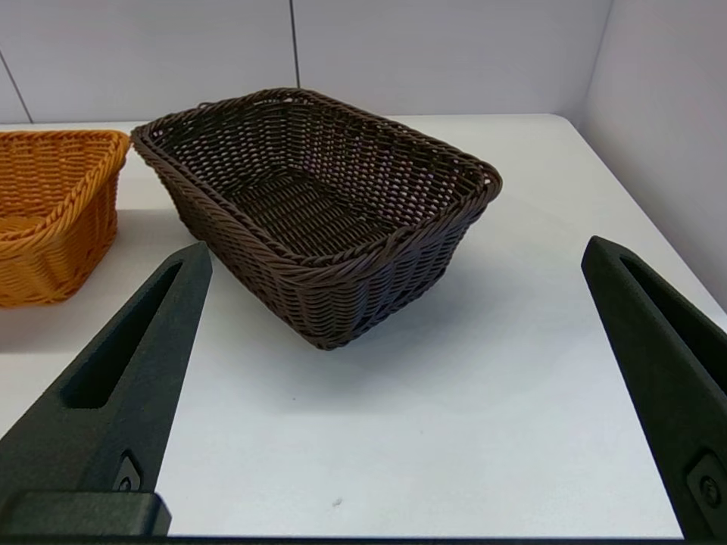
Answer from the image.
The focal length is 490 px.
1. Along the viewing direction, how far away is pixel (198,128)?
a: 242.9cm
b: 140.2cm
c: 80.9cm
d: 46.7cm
d
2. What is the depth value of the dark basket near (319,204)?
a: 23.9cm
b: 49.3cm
b
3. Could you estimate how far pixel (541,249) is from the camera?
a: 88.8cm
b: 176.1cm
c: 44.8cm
c
